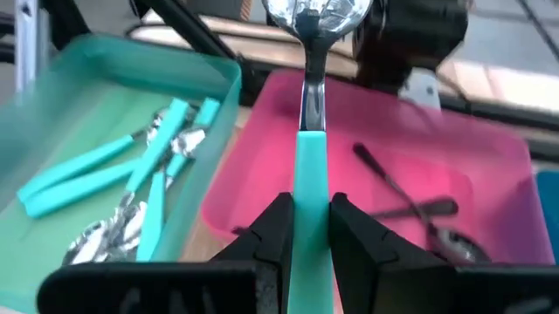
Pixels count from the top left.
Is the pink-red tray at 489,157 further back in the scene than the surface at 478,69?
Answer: nope
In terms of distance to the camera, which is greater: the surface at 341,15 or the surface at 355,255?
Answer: the surface at 341,15
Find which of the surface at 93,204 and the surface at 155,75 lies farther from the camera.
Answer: the surface at 155,75
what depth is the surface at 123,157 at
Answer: 12 inches
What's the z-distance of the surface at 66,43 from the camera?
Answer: 12 inches
